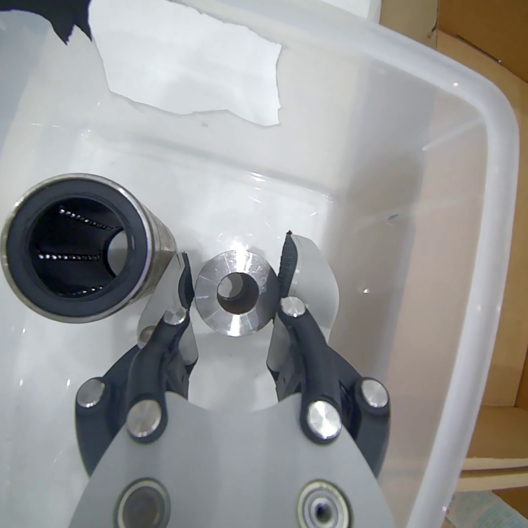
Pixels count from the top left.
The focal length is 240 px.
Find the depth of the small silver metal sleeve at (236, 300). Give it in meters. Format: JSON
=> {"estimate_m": 0.109}
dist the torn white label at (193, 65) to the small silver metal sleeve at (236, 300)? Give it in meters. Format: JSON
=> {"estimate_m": 0.097}
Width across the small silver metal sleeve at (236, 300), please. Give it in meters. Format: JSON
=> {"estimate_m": 0.036}
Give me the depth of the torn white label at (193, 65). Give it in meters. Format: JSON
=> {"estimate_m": 0.089}
